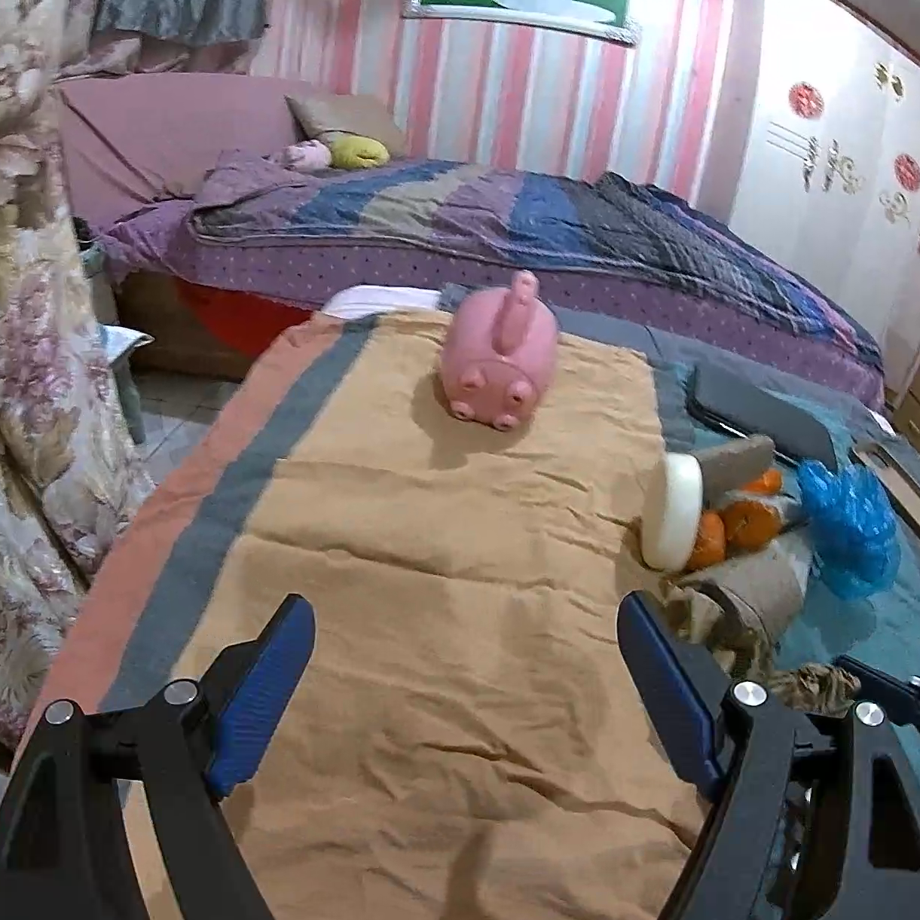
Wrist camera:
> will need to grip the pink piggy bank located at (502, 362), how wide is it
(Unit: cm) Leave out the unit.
7.1
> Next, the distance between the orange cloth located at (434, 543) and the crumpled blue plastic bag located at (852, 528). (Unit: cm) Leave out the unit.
23.2
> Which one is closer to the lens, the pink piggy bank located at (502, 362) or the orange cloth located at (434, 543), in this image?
orange cloth
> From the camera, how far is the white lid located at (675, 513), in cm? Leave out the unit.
20.0
